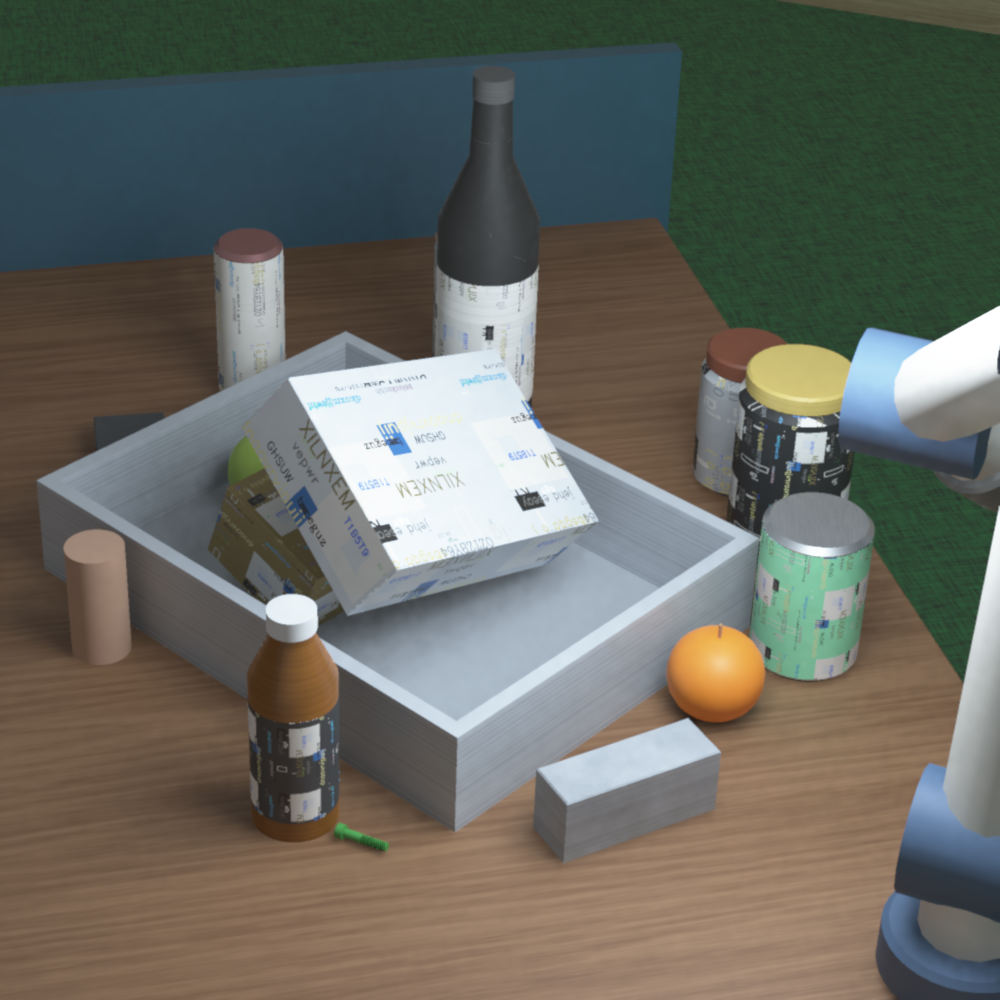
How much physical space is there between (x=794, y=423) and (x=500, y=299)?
25.0 cm

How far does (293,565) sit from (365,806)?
187 millimetres

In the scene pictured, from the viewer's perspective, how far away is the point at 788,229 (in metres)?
3.59

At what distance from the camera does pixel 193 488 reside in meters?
1.74

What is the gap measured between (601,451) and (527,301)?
14.5cm

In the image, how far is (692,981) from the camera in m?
1.35

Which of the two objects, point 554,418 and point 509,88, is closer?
point 509,88

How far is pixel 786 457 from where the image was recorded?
5.390ft

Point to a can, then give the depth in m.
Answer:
[811,585], 1.543 m

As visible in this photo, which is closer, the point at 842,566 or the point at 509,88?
the point at 842,566

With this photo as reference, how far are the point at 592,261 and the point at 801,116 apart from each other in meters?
1.95

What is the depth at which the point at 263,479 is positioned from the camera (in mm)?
1604

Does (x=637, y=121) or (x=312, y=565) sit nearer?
(x=312, y=565)

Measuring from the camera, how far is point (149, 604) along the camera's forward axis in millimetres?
1594

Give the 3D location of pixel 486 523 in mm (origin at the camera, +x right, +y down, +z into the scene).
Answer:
(-9, 15, 1544)

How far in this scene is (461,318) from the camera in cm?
175.0

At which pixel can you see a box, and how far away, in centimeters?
(417, 476), 152.6 centimeters

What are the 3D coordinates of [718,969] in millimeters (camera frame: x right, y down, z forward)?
(126, 272, 1362)

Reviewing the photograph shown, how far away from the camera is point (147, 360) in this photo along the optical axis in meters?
1.92
